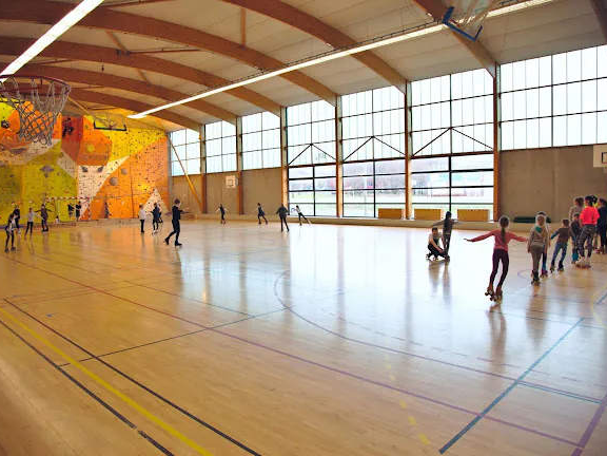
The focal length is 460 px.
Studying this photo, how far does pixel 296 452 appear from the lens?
11.9 feet

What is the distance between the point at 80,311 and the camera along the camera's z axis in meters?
8.19

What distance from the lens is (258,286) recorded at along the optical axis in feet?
33.1

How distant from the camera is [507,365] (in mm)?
5327

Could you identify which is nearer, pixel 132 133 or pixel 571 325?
pixel 571 325

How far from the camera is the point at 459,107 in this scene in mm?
24646

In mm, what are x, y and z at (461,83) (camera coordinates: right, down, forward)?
(8278, -7565, 24505)

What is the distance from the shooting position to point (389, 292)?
9.21 metres

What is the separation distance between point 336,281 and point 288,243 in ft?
27.8

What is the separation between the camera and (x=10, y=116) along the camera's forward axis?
103 ft

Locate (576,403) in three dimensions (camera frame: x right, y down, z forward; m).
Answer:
(2.55, 1.64, 4.37)

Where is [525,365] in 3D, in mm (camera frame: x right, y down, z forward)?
(2523, 1566, 5319)

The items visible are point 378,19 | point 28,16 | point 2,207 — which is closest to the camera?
point 28,16

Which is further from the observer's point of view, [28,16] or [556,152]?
[556,152]

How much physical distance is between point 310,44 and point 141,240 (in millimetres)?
12538

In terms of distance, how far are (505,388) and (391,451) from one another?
1748 millimetres

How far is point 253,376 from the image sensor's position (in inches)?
204

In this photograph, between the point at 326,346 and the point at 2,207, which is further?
the point at 2,207

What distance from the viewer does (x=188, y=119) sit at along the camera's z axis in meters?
37.8

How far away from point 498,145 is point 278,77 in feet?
42.5

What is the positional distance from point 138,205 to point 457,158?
26.9 meters

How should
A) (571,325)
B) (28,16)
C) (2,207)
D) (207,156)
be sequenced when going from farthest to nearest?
(207,156) → (2,207) → (28,16) → (571,325)

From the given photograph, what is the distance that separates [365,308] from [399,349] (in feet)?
6.85
